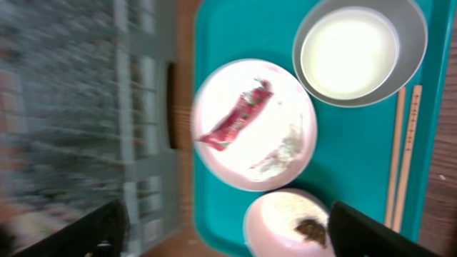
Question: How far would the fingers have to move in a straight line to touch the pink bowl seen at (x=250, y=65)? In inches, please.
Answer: 10.0

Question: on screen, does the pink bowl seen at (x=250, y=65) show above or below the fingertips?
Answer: above

